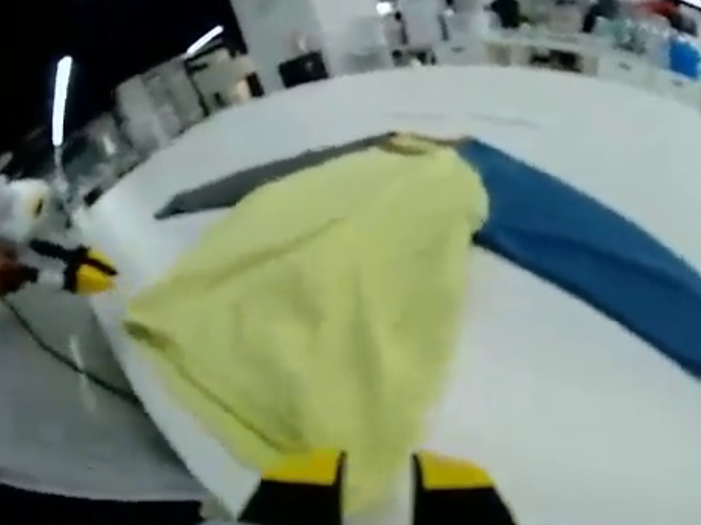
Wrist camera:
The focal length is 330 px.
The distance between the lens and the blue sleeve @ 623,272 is 180 millimetres.
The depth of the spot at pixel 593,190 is 262 millimetres.
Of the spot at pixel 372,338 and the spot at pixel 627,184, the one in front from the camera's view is the spot at pixel 372,338.
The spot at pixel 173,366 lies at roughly 246 millimetres from the camera.
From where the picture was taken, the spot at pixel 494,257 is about 233 millimetres away.
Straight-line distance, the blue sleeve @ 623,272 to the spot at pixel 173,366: 376 millimetres.
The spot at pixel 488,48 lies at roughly 1880 millimetres from the camera.
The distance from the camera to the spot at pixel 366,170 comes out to 394 millimetres.
